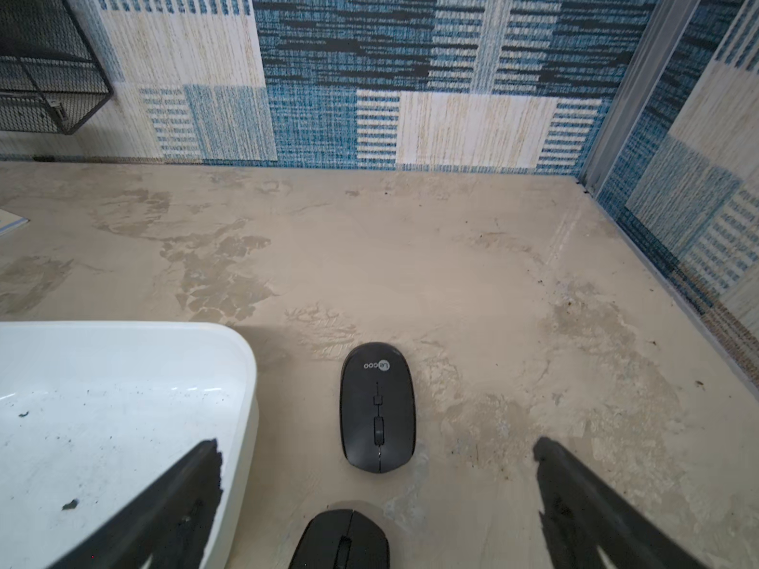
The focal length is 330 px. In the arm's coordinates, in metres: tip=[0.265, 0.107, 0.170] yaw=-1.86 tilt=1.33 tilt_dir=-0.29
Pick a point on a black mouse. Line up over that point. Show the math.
Black mouse: at (376, 389)
Going straight down, the gripper lands: below the picture
Offset right in the picture: about 0.000 m
Offset up in the picture: about 0.100 m
Picture right, in the arm's axes = (cos(yaw), sin(yaw)) = (cos(-1.86), sin(-1.86)) = (-0.285, -0.958)
Picture up, in the arm's axes = (-sin(yaw), cos(yaw)) = (0.958, -0.285)
Move = offset right * picture right + offset up * picture up = 0.000 * (-0.285, -0.958) + 0.100 * (0.958, -0.285) = (0.096, -0.028) m
Goal = tip + move = (0.265, 0.107) + (0.096, -0.028) = (0.361, 0.079) m
Length of the move = sqrt(0.096^2 + (-0.028)^2) = 0.100 m
Lined up already (within 0.02 m)? 0.100 >= 0.02, so no
